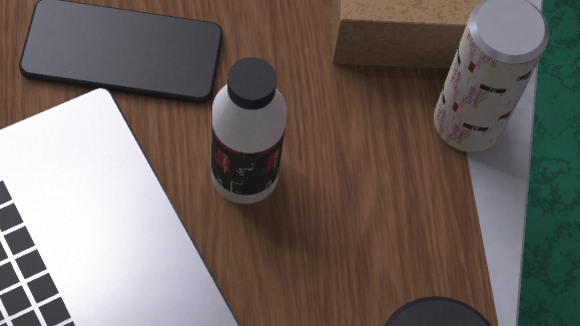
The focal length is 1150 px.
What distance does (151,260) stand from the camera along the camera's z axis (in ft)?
2.562

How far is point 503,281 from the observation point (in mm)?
805

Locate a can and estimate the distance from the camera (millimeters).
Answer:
(490, 71), 744 millimeters

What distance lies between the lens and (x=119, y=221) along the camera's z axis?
792mm

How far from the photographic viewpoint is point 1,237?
2.562 feet

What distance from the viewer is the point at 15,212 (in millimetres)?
788

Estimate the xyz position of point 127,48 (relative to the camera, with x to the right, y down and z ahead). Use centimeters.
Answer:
(-12.0, -8.4, 85.7)

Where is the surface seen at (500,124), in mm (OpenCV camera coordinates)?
(149, -27, 812)

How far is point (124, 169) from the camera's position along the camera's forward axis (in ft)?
2.655

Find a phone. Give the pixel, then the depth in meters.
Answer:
(121,50), 0.856 meters

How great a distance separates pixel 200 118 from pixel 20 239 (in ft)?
0.512

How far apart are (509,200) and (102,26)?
1.070 feet

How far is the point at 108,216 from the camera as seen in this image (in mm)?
793

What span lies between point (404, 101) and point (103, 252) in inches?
9.83

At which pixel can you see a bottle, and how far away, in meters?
[247, 132], 0.728 meters

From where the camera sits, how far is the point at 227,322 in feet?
2.510
